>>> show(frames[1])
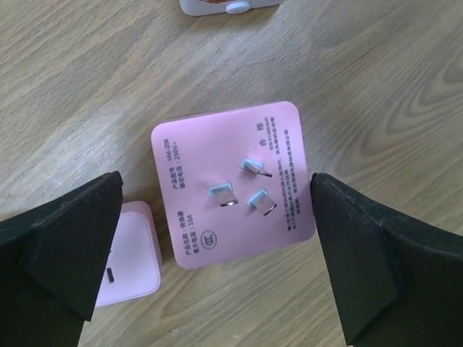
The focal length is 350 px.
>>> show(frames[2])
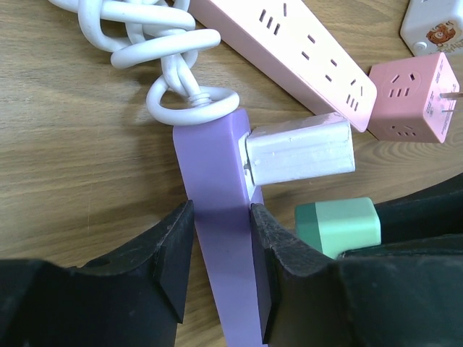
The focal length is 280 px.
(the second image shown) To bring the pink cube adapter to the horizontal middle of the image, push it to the left.
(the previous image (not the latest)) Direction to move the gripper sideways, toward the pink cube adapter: left.
